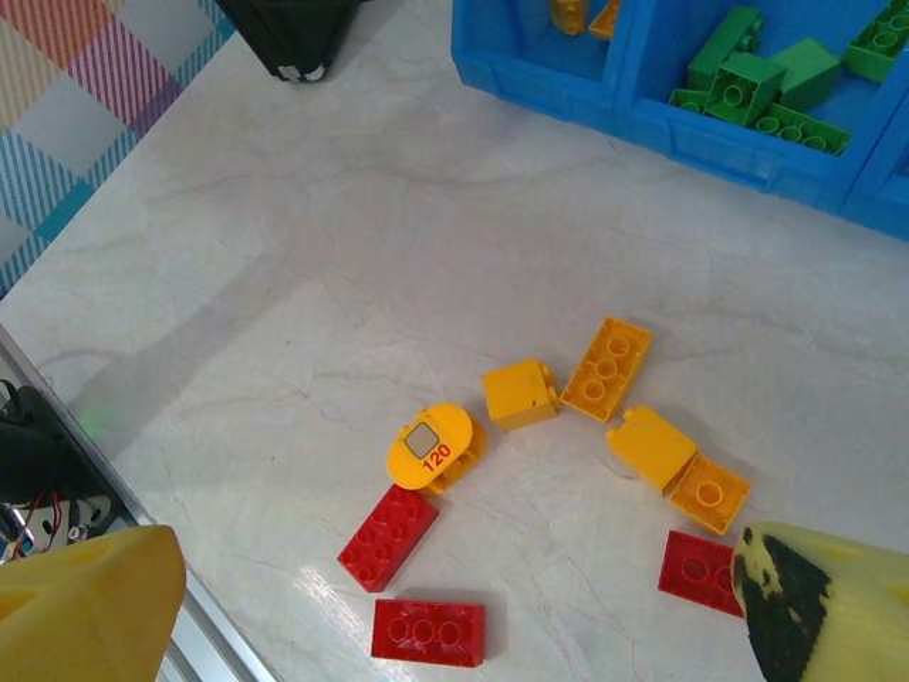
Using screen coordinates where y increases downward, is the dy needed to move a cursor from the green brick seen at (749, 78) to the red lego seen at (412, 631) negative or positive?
positive

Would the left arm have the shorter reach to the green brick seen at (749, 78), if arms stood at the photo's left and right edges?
no

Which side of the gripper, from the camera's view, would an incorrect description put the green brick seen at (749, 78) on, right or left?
left

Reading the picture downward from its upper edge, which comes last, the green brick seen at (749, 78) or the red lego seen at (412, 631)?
the red lego

